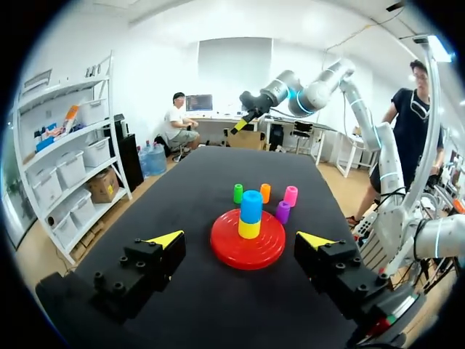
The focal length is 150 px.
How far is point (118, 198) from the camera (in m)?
1.25
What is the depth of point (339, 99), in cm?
233.6
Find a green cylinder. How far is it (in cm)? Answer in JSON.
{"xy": [237, 188], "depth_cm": 43.6}
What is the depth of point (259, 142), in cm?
165.8
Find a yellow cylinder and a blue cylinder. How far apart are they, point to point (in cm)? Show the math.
Yellow cylinder: pixel (249, 232), depth ~ 29.9 cm
Blue cylinder: pixel (252, 200), depth ~ 27.0 cm
Difference across the image ~ 7.1 cm
Depth difference = 29.9 - 27.0 = 2.9 cm
Distance = sqrt(difference across the image**2 + depth difference**2) = sqrt(7.1**2 + 2.9**2) = 7.7 cm
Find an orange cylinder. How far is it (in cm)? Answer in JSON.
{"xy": [265, 189], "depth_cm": 43.7}
